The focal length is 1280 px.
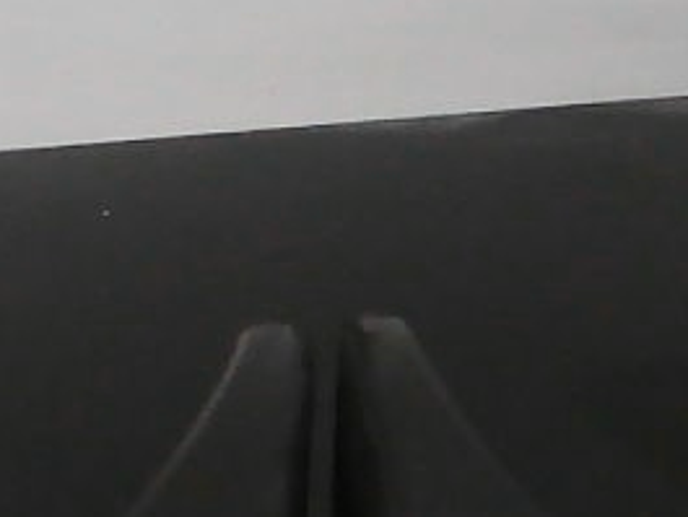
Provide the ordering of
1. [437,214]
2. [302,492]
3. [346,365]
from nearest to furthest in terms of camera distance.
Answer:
[302,492]
[346,365]
[437,214]

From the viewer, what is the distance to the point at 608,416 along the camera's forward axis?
1.987 feet

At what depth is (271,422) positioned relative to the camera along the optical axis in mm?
100

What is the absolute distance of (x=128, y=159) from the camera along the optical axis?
0.905 meters

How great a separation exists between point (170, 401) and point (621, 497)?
216 millimetres

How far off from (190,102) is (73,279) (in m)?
0.227

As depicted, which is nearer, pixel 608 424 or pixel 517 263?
pixel 608 424

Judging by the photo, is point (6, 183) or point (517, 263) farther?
point (6, 183)

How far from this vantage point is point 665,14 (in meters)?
0.934

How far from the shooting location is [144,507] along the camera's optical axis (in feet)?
0.291

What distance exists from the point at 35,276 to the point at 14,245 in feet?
0.150

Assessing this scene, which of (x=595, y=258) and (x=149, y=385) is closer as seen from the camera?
(x=149, y=385)

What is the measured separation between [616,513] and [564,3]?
47.5 cm

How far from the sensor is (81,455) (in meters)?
0.599

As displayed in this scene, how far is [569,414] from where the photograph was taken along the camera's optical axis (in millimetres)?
609

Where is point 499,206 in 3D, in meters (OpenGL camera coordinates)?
(0.098, 0.033, -0.808)

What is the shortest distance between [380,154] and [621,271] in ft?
0.717

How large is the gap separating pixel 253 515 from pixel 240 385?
22mm

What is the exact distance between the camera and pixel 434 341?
2.197 ft

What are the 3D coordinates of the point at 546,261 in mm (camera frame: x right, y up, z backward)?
(116, -1, -741)

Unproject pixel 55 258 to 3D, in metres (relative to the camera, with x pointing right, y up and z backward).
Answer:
(-0.173, 0.000, -0.774)

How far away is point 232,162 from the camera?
89.0cm

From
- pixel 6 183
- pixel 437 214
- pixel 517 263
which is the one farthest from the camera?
pixel 6 183
